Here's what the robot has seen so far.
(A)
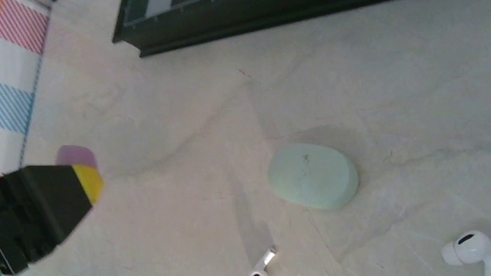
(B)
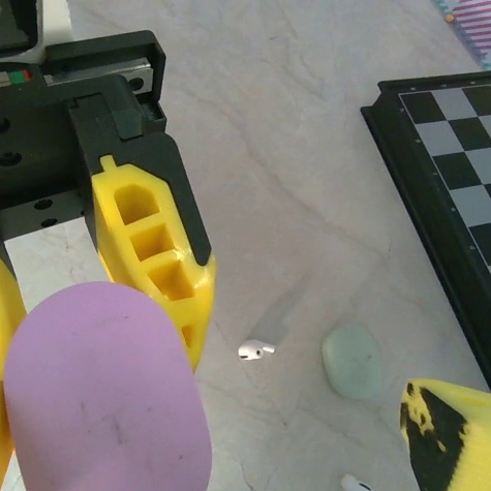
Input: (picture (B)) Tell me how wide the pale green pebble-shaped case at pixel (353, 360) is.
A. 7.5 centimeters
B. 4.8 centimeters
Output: B
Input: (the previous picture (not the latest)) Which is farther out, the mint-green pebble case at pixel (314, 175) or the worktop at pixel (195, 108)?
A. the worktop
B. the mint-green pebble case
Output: A
